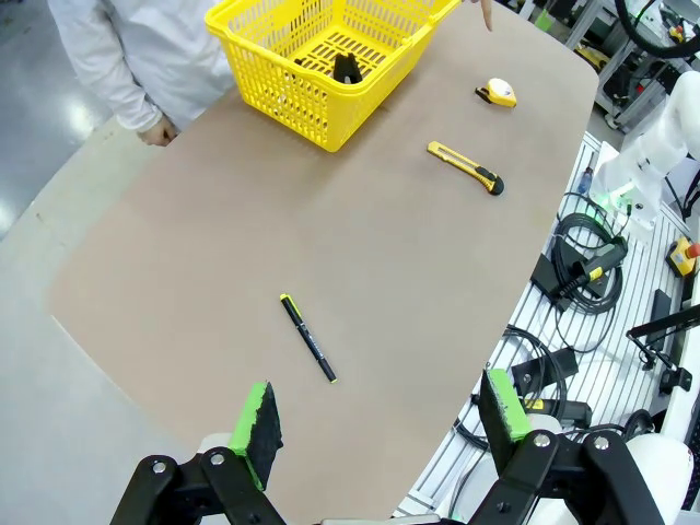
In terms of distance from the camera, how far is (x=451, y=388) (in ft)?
1.731

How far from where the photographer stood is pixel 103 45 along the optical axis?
50.5cm

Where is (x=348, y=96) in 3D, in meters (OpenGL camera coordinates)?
(-0.010, 0.215, -0.423)

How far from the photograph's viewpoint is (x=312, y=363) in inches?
20.11

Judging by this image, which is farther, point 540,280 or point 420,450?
point 540,280

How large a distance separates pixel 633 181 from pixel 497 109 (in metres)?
0.395

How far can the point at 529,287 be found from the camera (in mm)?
755

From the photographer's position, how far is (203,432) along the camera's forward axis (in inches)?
18.23

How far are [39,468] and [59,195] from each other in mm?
1237

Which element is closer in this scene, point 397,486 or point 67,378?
point 397,486

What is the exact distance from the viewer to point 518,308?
738mm

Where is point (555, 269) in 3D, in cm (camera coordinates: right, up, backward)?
(41.6, 2.8, -76.1)

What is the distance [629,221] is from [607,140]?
157.2cm

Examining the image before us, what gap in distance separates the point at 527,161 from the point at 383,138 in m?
0.278

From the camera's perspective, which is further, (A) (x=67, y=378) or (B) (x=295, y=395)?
(A) (x=67, y=378)

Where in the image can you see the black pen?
(307, 337)

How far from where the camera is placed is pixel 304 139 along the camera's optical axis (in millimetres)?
606

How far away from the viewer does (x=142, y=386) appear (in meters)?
0.466
